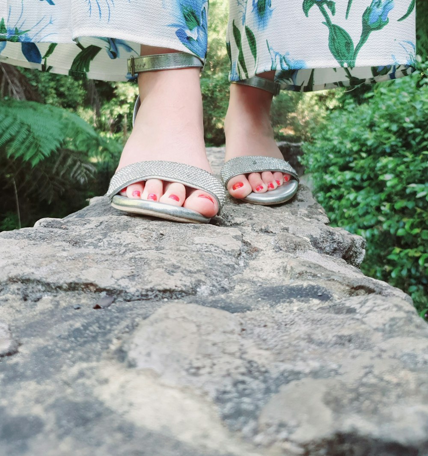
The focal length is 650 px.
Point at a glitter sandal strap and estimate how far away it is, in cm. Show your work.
Position in the image: (167, 175)
Edge pixels: (116, 173), (221, 184)
Span in the image = √((221 − 116)² + (184 − 173)²) = 106 px
Actual span ≈ 9.3 cm
Distance = focal length × actual span / span in the image = 650 × 9.3 / 106 = 57.0 cm
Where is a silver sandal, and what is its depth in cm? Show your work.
Position in the image: (163, 166)
Edge pixels: (160, 55), (167, 219)
Span in the image = √((167 − 160)² + (219 − 55)²) = 164 px
Actual span ≈ 14.4 cm
Distance = focal length × actual span / span in the image = 650 × 14.4 / 164 = 57.1 cm
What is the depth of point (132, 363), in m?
0.359
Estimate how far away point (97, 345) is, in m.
0.373
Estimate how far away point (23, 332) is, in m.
0.385
